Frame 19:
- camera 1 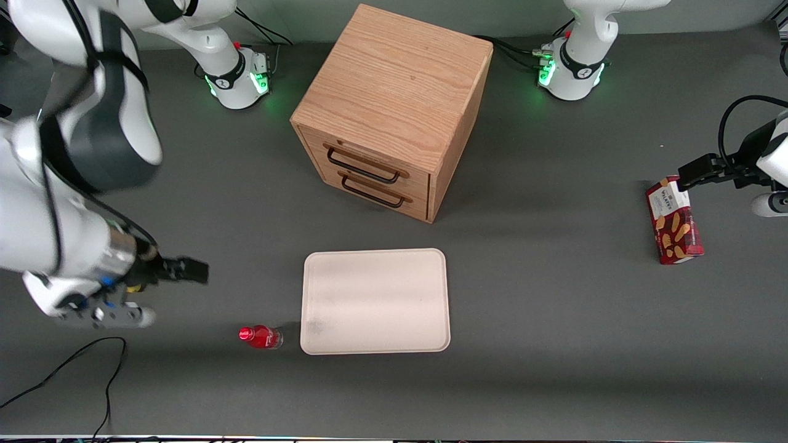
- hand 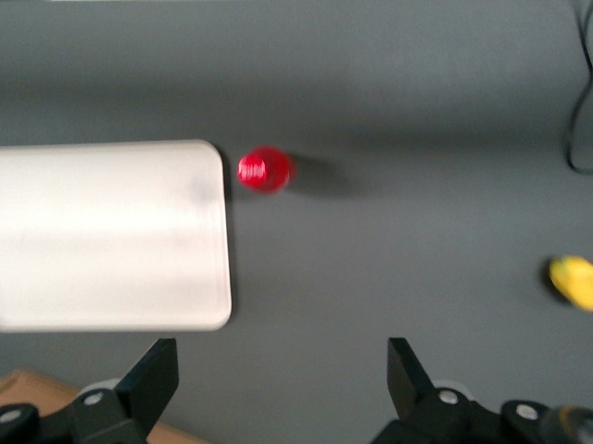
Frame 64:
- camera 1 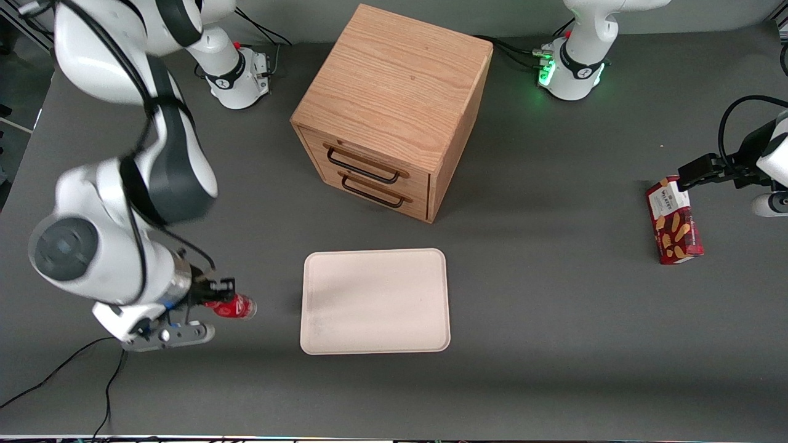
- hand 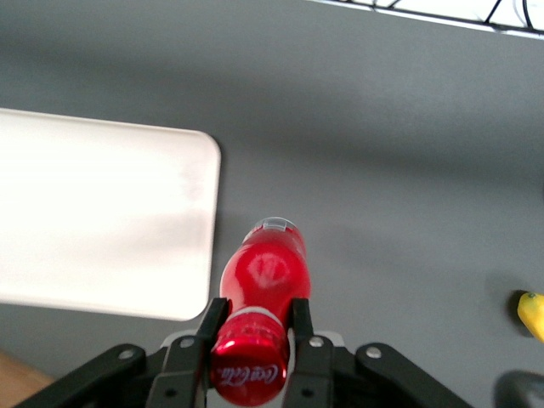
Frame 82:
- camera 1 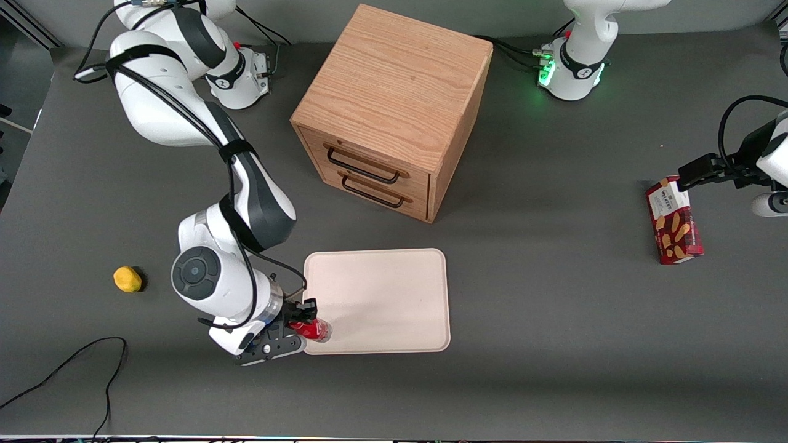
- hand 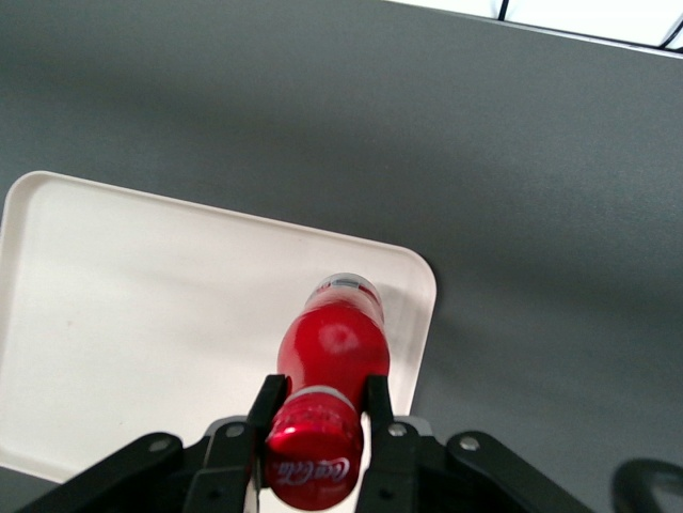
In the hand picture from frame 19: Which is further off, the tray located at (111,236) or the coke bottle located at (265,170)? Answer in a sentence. Comparing the tray located at (111,236) with the coke bottle located at (265,170), the object at greater depth is the tray.
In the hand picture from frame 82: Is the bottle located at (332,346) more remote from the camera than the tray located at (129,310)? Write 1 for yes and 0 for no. 0
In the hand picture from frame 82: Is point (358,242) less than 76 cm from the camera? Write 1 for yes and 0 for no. 1
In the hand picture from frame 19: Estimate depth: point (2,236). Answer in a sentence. The distance from the camera to point (2,236) is 50.9 cm.
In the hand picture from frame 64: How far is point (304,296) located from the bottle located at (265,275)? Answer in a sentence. The distance of point (304,296) from the bottle located at (265,275) is about 2.4 cm.
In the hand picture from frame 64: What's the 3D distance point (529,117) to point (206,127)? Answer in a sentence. The distance separating point (529,117) and point (206,127) is roughly 44.4 cm.
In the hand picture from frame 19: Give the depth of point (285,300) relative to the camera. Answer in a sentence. In camera coordinates, point (285,300) has a depth of 50.8 cm.
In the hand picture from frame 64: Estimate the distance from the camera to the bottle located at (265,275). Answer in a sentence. Along the camera's viewing axis, the bottle located at (265,275) is 15.0 cm out.
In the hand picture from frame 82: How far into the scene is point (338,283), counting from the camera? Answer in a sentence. Point (338,283) has a depth from the camera of 22.8 cm.
